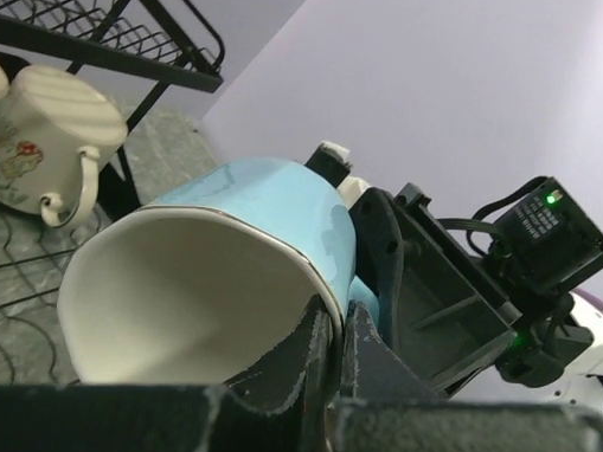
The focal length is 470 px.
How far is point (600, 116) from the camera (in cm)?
72.3
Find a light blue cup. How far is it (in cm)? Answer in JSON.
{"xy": [199, 281], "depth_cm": 16.6}
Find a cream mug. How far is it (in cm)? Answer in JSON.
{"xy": [57, 131], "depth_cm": 41.7}
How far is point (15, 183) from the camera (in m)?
0.439
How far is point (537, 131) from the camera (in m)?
0.757
